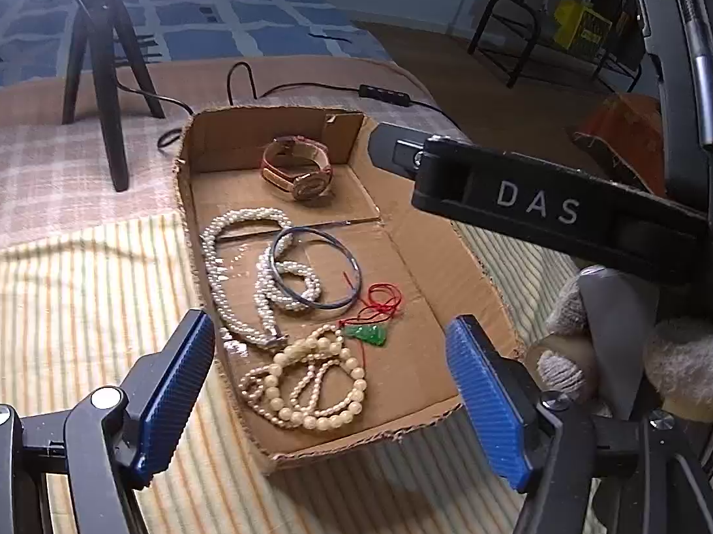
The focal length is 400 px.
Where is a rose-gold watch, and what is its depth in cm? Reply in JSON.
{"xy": [305, 184], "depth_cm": 32.8}
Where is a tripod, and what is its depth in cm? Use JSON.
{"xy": [102, 16], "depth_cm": 25.3}
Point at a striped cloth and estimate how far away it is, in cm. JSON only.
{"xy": [410, 522], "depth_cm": 18.7}
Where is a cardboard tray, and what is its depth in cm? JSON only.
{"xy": [410, 248], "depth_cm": 31.9}
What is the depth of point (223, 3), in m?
0.715
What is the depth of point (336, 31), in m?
0.716
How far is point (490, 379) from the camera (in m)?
0.084
